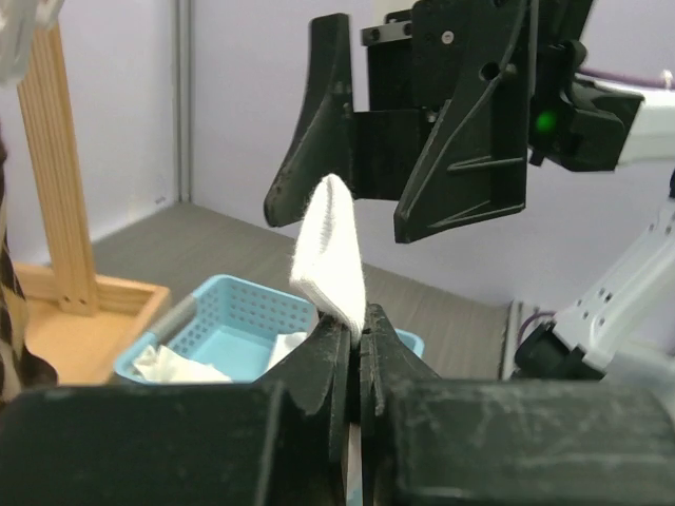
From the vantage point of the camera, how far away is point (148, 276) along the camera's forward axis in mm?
747

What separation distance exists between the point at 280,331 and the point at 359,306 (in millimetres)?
534

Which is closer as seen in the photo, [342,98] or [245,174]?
[342,98]

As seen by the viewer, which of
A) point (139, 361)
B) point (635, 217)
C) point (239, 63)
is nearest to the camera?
point (139, 361)

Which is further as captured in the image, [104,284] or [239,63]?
[239,63]

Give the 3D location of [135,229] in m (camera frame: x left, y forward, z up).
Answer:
(0.376, 0.868, 0.044)

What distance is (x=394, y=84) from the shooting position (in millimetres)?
252

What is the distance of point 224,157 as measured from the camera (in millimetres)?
950

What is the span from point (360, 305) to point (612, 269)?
0.464 metres

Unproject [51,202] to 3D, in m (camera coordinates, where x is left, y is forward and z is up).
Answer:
(0.338, 0.554, 0.059)

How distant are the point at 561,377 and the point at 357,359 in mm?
459

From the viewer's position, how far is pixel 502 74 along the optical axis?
183 millimetres

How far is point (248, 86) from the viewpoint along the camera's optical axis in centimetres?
86.9

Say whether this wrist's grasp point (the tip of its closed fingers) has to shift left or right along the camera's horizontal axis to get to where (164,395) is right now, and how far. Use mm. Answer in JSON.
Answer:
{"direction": "left", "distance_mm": 18}

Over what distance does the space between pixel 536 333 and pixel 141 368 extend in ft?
1.438

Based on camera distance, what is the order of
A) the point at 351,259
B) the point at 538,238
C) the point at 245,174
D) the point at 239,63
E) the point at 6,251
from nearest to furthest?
1. the point at 351,259
2. the point at 6,251
3. the point at 538,238
4. the point at 239,63
5. the point at 245,174

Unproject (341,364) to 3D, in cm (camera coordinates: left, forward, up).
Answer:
(-0.1, 9.2, -2.2)

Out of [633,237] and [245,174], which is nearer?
[633,237]

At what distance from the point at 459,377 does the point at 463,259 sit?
0.861 ft

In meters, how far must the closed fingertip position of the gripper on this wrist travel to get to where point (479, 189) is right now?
0.091

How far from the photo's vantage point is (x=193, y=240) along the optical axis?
86.4cm

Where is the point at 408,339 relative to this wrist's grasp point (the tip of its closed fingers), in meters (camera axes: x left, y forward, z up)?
(-0.085, 0.421, -0.091)

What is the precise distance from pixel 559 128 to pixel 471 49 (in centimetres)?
13.6

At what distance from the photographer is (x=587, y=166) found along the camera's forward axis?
30.6cm

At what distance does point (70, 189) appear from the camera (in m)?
0.546

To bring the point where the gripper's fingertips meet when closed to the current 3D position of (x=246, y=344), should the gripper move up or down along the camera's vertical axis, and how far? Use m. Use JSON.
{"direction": "down", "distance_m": 0.108}

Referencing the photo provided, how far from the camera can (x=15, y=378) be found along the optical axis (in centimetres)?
21.9
